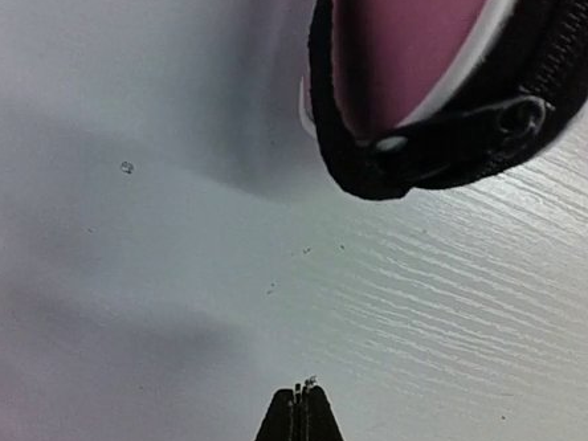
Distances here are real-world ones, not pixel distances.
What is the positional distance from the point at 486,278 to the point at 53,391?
0.547 feet

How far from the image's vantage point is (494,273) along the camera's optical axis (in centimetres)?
14.7

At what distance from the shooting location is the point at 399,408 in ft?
0.498

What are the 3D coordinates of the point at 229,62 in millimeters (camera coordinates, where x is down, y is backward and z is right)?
(-51, -140, -21)

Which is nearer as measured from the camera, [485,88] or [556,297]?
[485,88]

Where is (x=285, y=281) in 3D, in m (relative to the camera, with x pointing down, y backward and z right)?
(0.020, -0.147, -0.003)

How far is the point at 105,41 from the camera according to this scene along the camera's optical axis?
139 millimetres

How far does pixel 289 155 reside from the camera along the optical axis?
0.143 meters

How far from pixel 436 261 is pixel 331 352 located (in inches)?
1.84

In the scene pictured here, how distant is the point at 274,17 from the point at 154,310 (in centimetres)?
10.7

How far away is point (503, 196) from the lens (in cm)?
14.4

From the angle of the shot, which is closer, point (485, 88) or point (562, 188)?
point (485, 88)

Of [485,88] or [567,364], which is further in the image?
[567,364]

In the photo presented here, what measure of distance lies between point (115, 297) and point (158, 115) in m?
0.064

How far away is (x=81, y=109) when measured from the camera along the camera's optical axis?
141 mm

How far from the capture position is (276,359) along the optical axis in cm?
15.0

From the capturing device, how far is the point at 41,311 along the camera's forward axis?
0.486 ft

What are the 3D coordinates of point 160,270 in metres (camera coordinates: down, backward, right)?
(0.017, -0.147, -0.044)

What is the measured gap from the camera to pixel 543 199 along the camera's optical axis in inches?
5.69

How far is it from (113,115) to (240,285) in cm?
7.1
